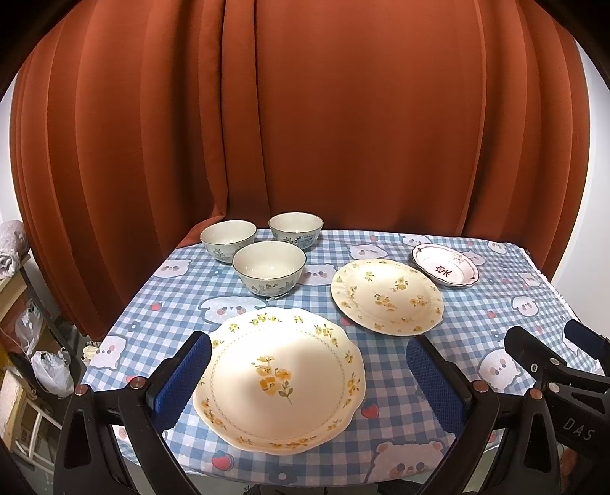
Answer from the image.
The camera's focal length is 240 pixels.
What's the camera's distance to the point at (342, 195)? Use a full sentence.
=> The depth of the point at (342, 195) is 60.8 cm.
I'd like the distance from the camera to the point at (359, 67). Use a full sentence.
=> The distance from the camera to the point at (359, 67) is 39.9 cm.
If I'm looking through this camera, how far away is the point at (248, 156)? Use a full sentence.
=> Along the camera's viewing axis, the point at (248, 156) is 52.0 cm out.
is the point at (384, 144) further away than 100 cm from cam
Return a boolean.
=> false
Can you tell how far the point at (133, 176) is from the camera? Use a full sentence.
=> The range from the camera to the point at (133, 176) is 48.7 cm.
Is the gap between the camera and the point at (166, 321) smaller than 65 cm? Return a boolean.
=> true
